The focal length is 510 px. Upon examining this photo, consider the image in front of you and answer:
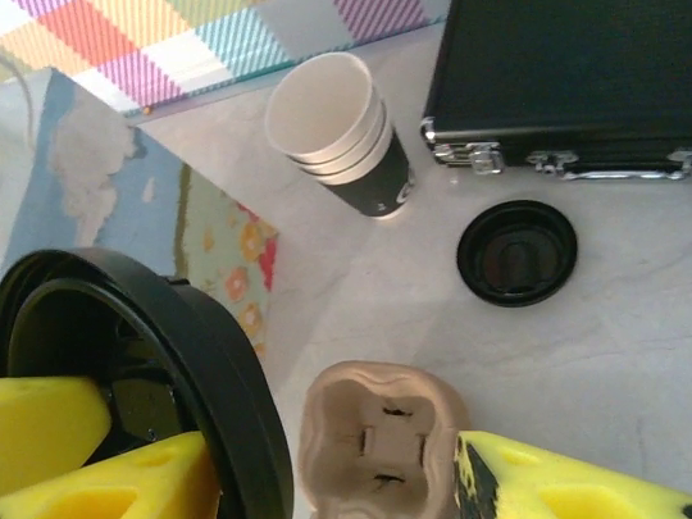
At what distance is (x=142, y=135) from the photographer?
0.369 meters

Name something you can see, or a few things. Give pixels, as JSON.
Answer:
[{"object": "printed paper bag", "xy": [1, 190]}]

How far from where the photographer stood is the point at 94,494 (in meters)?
0.069

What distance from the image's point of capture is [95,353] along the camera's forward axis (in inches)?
4.71

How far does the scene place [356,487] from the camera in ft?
1.118

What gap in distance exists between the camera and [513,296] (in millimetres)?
376

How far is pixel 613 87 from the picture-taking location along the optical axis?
0.357m

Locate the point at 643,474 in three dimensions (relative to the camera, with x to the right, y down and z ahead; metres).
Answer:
(0.192, 0.139, 0.327)

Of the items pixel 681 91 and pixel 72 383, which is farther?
pixel 681 91

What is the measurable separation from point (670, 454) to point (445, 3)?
460 millimetres

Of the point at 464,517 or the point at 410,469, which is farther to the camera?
the point at 410,469

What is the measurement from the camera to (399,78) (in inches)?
20.98

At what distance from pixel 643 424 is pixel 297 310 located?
0.292 meters

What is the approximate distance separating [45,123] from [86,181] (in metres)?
0.041

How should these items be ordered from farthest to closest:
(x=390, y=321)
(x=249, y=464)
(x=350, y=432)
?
(x=390, y=321)
(x=350, y=432)
(x=249, y=464)

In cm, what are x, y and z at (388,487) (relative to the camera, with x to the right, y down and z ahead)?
(2.9, 15.5, 34.0)

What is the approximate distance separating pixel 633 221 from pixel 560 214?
2.13 inches

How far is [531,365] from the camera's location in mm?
379
